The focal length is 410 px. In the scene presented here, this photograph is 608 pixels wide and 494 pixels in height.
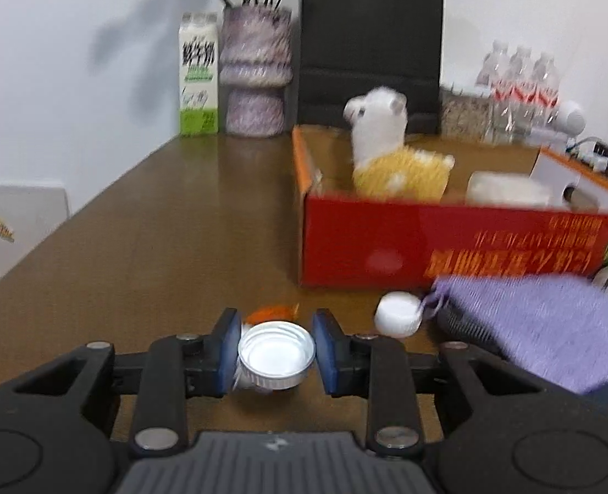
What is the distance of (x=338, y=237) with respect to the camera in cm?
26.3

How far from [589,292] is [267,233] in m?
0.269

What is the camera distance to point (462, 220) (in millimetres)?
259

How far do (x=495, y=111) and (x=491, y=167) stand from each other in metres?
0.301

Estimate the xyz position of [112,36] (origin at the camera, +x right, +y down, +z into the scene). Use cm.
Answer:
(-41.4, -45.6, 74.0)

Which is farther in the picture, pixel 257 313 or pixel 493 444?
pixel 257 313

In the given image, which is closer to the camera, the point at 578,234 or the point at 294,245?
the point at 578,234

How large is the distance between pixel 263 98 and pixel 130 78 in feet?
1.088

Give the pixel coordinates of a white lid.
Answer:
(276,354)

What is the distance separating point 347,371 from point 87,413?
0.066 metres

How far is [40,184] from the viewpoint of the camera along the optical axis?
89.9 centimetres

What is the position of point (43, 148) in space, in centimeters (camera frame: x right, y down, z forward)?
(-64.9, -23.8, 85.6)

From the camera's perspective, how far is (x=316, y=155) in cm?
46.8

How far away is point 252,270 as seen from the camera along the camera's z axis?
313 mm

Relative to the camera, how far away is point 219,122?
0.761 m

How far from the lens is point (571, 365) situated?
16.5 centimetres

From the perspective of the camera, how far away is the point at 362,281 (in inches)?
11.06
